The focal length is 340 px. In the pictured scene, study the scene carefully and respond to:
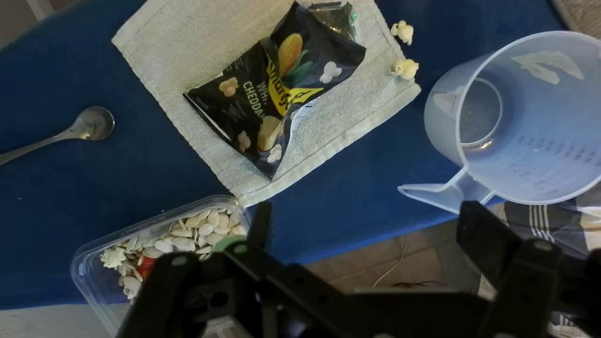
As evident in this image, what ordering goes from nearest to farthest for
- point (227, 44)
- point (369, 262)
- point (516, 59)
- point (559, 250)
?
point (559, 250) < point (516, 59) < point (227, 44) < point (369, 262)

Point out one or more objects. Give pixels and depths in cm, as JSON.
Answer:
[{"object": "black popcorn bag", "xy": [277, 87], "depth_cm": 29.6}, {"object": "translucent measuring jug", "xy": [526, 126], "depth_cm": 35.8}, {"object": "towel", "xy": [188, 47], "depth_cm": 34.0}]

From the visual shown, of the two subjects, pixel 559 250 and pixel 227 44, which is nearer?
pixel 559 250

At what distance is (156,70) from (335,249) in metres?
0.279

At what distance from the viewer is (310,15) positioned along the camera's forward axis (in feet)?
0.850

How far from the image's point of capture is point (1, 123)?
0.357 meters

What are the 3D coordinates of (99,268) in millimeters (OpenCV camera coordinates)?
(-205, 97, 347)

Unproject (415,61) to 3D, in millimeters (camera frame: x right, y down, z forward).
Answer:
(117, -115, 358)

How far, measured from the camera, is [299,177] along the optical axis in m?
0.385

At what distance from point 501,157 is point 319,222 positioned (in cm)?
20.5

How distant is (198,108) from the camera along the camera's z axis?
348 mm

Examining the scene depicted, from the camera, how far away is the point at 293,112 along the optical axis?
30.9 centimetres

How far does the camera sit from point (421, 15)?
1.133ft

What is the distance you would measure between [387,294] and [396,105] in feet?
0.979

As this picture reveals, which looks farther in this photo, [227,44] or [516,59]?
[227,44]

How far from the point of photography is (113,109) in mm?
356

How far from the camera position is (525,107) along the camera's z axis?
35.8cm

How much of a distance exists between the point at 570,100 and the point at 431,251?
110.1 cm
